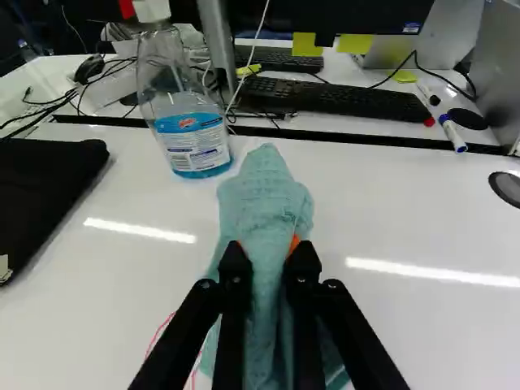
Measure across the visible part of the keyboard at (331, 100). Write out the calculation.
Physical span ≈ 42.9 cm
Edge pixels: (240, 91), (428, 110)
Apparent span = √((428 - 240)² + (110 - 91)²) = 189 px
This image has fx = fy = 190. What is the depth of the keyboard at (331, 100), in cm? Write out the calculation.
Depth = focal length · physical span / apparent span = 190 · 42.9 / 189 = 43.1 cm
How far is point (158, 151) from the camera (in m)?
0.396
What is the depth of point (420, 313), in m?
0.225
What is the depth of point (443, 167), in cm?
36.7
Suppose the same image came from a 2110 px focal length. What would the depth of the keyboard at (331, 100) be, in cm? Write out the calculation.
Depth = focal length · physical span / apparent span = 2110 · 42.9 / 189 = 478.9 cm
